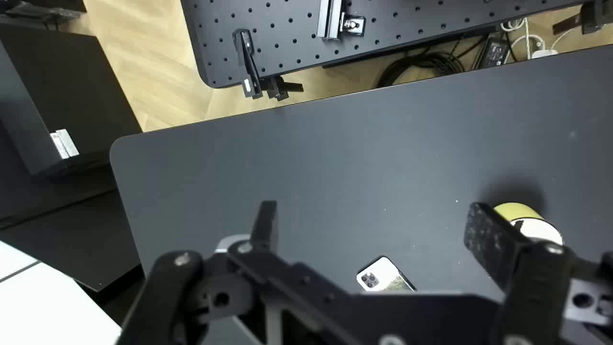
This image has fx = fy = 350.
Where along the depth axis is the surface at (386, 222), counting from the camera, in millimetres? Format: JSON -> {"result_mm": 643}
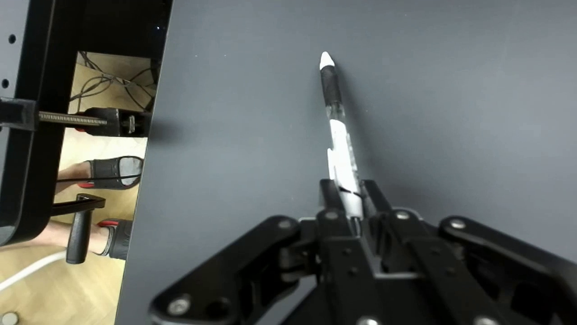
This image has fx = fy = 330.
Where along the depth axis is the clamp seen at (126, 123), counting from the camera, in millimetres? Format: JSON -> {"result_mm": 276}
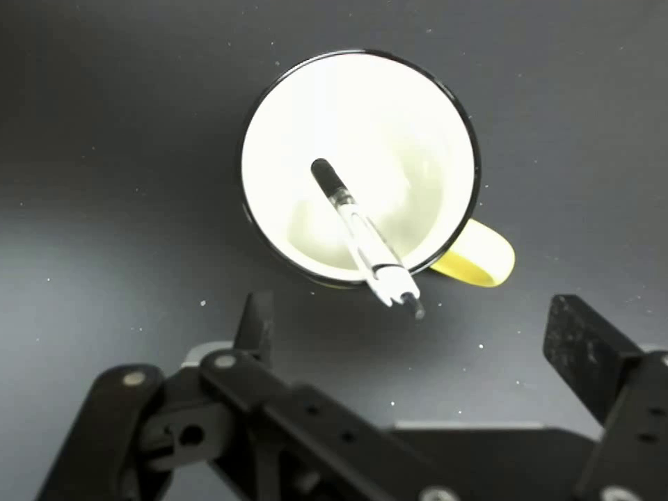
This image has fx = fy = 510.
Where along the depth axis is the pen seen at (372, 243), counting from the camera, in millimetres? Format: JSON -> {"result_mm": 190}
